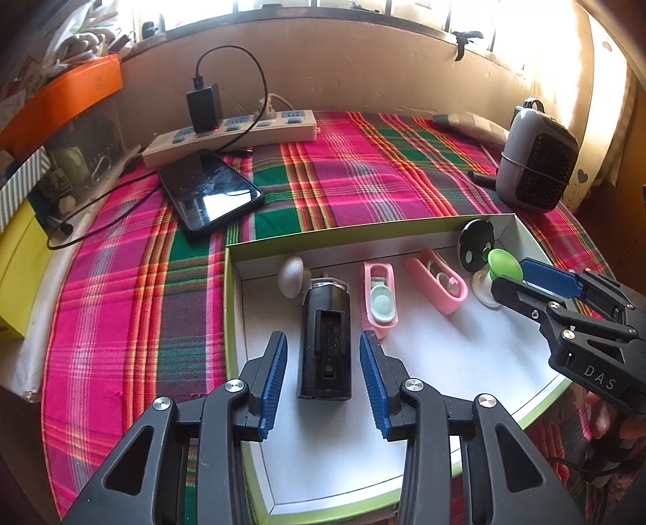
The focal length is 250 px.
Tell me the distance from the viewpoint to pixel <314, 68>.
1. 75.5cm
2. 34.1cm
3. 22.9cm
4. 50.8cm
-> 2
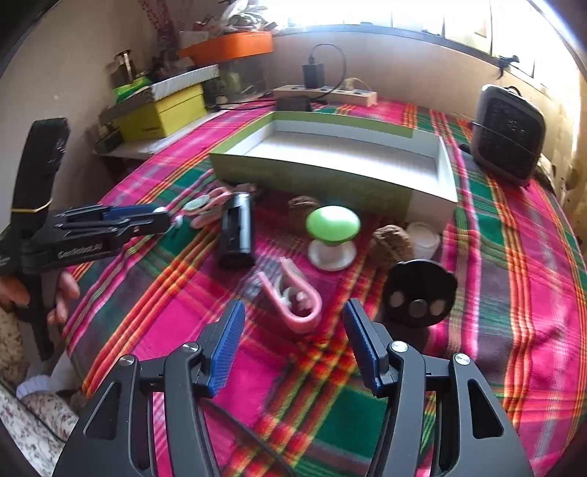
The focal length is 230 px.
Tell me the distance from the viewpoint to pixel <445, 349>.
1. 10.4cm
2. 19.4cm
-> 1
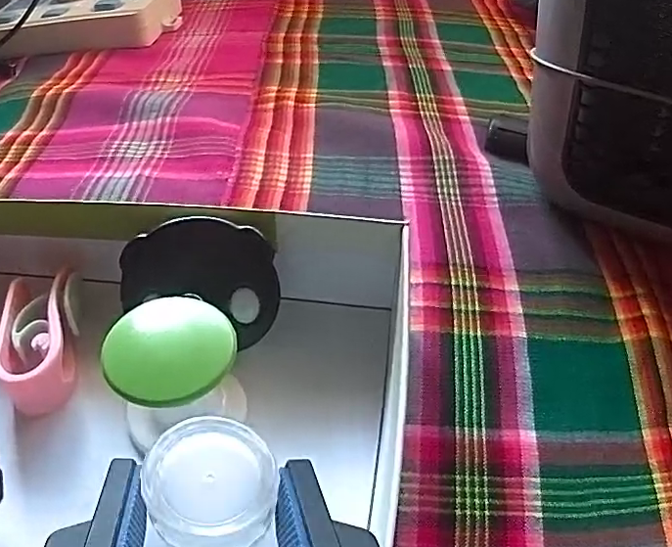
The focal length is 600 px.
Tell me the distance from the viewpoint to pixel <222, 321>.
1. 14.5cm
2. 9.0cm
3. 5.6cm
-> 1
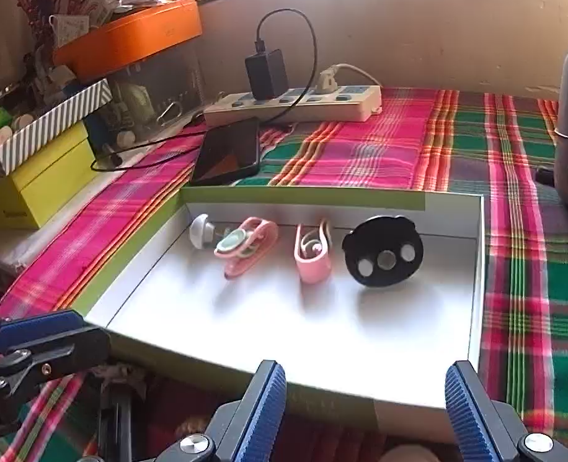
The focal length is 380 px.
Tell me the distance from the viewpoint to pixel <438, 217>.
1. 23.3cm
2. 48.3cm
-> 1
